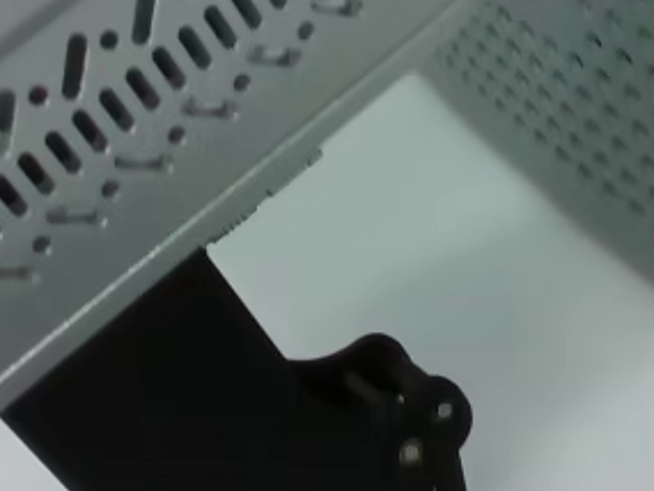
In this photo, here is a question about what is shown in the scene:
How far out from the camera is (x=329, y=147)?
45.4cm

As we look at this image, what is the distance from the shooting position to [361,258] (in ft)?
1.343

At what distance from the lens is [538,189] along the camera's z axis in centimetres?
39.8

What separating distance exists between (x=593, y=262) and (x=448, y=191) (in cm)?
5.8

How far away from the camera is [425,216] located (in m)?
0.413

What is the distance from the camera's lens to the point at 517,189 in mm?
407

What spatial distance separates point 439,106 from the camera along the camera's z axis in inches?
17.63

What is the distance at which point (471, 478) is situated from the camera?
33.9 cm

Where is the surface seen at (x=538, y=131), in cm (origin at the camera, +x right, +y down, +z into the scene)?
(5.6, -3.0, 36.5)

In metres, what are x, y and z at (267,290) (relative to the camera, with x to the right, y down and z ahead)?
(-0.018, 0.013, 0.414)

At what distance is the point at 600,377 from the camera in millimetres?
347

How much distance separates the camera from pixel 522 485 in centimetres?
33.2

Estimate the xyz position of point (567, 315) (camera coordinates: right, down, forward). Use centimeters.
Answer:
(6.3, 1.8, 36.5)
